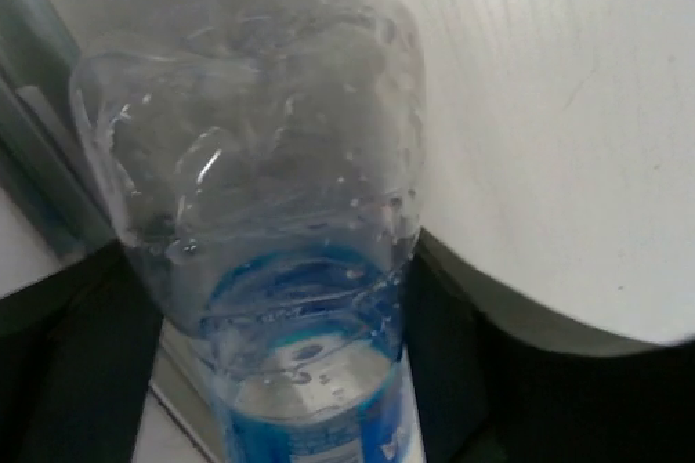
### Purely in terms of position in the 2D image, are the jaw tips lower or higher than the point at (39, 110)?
Lower.

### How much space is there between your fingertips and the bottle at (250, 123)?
1.6 inches.

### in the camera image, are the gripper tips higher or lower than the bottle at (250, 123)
Lower.

